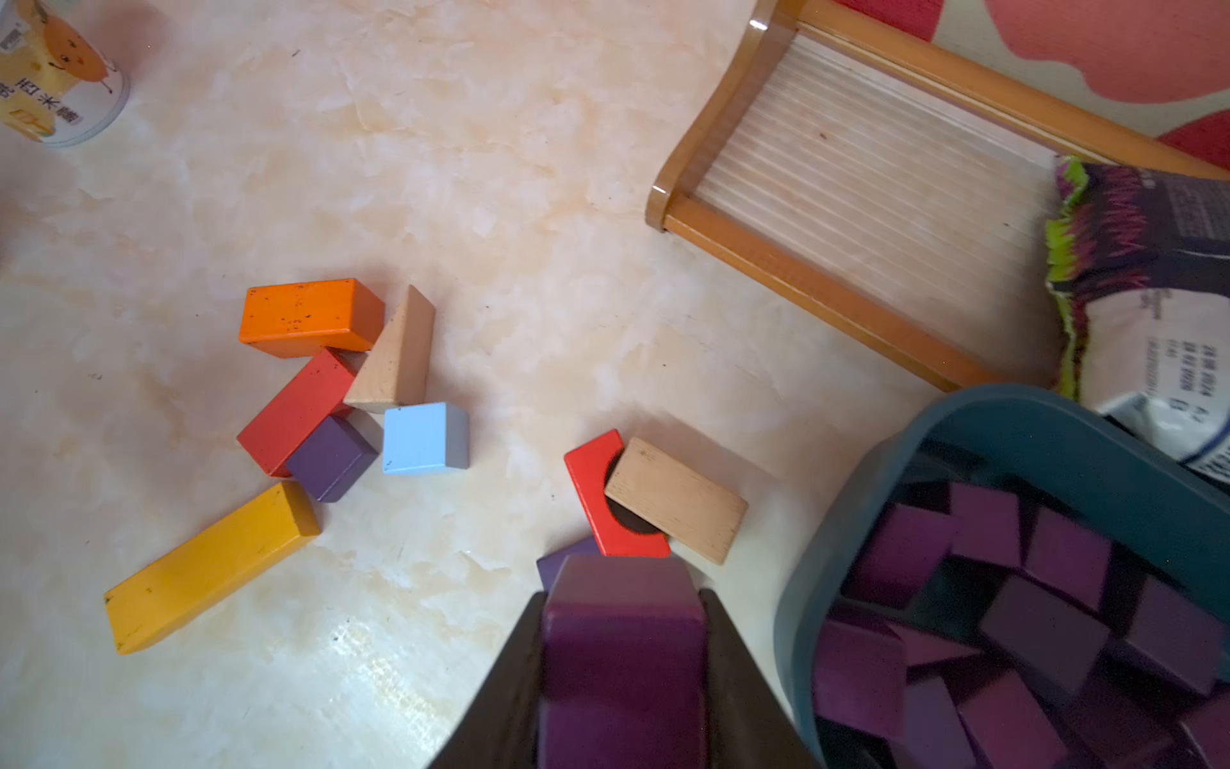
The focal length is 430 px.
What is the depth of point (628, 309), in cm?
25.3
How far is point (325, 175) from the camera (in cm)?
28.2
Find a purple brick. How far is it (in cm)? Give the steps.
Position in the image: (623, 665)
Edges: (543, 662), (706, 664)
Apparent size = √((706 − 543)² + (664 − 662)²) = 163 px
Physical size ≈ 2.8 cm
Distance = focal length × physical size / apparent size = 430 × 2.8 / 163 = 7.4 cm
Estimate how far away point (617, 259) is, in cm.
26.2
